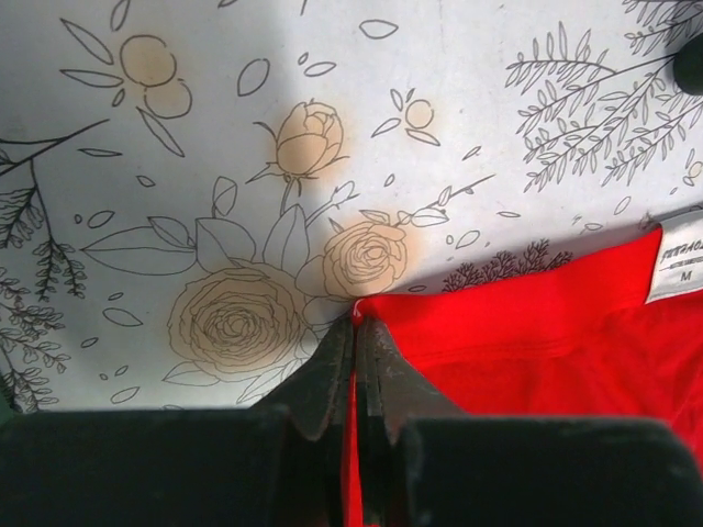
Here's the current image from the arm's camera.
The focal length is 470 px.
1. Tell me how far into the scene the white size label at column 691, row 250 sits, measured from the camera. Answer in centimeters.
17.1 centimeters
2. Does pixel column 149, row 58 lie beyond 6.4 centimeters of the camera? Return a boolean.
True
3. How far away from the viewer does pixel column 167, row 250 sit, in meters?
0.121 meters
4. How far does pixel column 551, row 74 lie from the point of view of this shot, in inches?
5.0 inches
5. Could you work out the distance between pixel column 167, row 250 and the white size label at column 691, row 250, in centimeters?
18.2 centimeters
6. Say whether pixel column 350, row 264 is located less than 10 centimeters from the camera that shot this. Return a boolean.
False
